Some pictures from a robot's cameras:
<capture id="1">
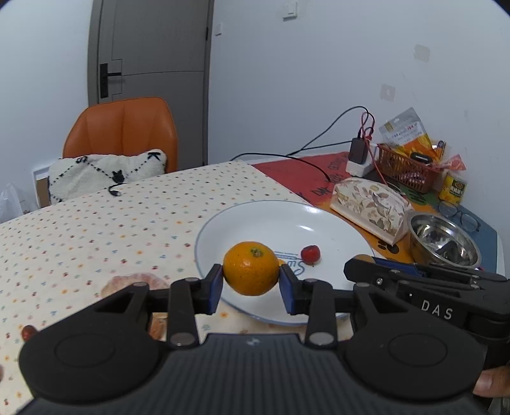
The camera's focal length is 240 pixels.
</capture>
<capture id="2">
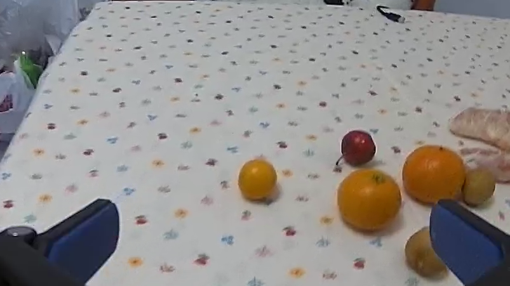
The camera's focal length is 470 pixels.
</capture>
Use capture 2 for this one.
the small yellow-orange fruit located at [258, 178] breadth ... 2.5 centimeters
